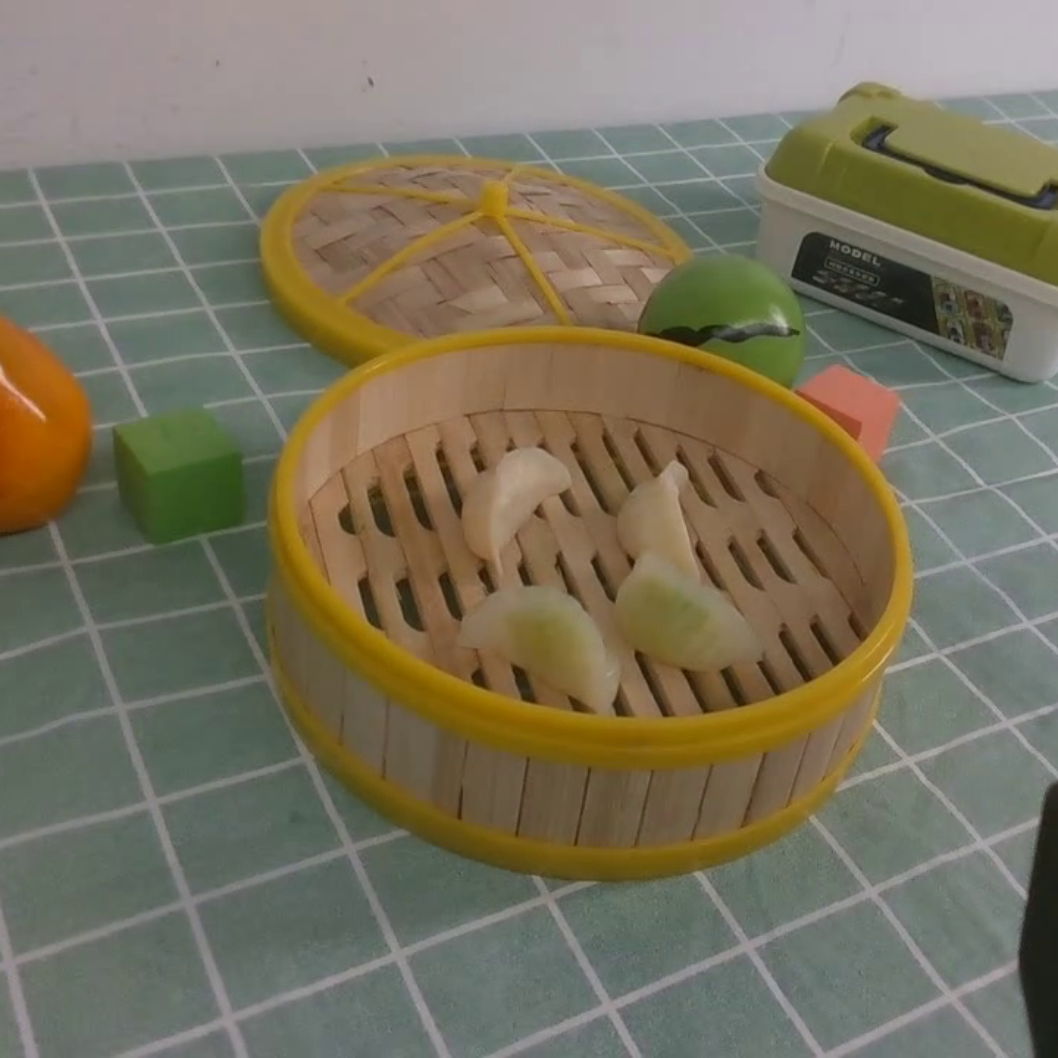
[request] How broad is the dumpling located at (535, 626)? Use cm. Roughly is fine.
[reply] 3 centimetres.
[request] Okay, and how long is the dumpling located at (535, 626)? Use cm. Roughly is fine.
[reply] 5 centimetres.
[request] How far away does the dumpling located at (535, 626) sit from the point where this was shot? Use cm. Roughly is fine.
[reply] 43 centimetres.
